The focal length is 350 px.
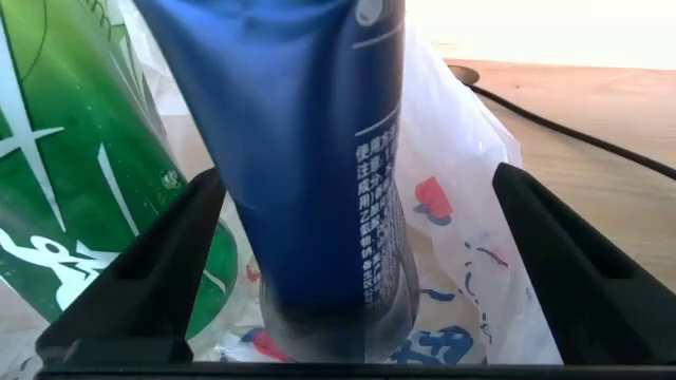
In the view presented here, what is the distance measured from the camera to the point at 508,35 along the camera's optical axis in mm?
316

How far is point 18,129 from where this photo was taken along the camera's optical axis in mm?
69

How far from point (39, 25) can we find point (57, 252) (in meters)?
0.054

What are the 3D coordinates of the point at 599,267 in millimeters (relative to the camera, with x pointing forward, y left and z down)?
(81, -62, 18)

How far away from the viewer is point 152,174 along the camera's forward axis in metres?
0.097

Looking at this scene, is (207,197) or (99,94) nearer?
(99,94)

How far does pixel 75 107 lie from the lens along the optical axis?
2.93 inches

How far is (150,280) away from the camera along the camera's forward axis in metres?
0.073

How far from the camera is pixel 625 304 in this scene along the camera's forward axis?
6.8 centimetres

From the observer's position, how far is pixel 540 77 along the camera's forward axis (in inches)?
11.86

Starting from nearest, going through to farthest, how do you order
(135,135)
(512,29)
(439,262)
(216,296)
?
(135,135) < (216,296) < (439,262) < (512,29)

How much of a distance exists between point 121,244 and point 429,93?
0.441ft

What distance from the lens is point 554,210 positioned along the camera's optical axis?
0.095 m

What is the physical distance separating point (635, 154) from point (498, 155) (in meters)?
0.142

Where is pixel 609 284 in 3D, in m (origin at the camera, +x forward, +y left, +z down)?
(0.073, -0.058, 0.019)

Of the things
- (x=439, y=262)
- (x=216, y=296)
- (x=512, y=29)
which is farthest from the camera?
(x=512, y=29)

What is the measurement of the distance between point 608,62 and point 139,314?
1.301 ft

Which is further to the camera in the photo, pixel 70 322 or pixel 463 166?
pixel 463 166

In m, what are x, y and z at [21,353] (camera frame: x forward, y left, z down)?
(0.138, 0.125, 0.064)

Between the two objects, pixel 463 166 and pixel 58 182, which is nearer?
pixel 58 182

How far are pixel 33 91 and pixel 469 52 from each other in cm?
34.6

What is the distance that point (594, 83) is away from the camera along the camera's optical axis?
28.8 centimetres
